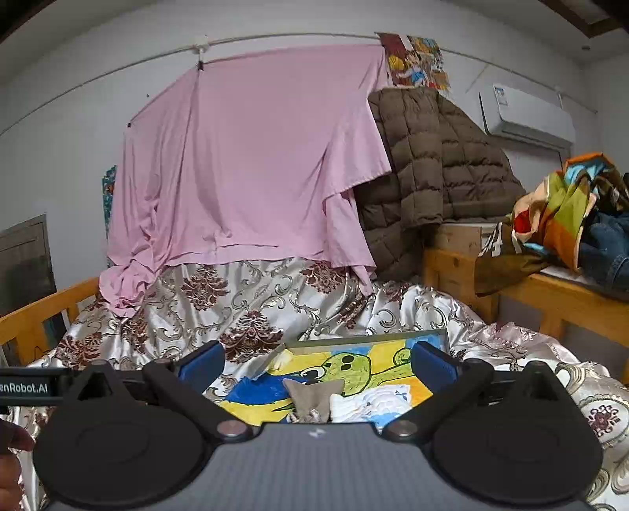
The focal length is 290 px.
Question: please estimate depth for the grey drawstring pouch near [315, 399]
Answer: Along the camera's viewing axis, the grey drawstring pouch near [315, 399] is 41.9 cm out.

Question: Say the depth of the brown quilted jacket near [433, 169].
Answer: In camera coordinates, the brown quilted jacket near [433, 169] has a depth of 70.7 cm.

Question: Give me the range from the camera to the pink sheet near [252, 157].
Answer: The image puts the pink sheet near [252, 157] at a depth of 112.5 cm.

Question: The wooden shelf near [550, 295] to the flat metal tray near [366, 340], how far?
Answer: Between the wooden shelf near [550, 295] and the flat metal tray near [366, 340], the distance is 35.9 cm.

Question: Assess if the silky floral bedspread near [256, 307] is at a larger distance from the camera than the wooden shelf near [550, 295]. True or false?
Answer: True

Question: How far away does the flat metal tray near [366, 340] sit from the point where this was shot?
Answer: The flat metal tray near [366, 340] lies at roughly 55.9 cm from the camera.

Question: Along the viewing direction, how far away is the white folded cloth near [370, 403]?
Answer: The white folded cloth near [370, 403] lies at roughly 36.6 cm from the camera.

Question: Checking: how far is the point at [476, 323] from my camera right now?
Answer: The distance between the lens and the point at [476, 323] is 51.8 cm.

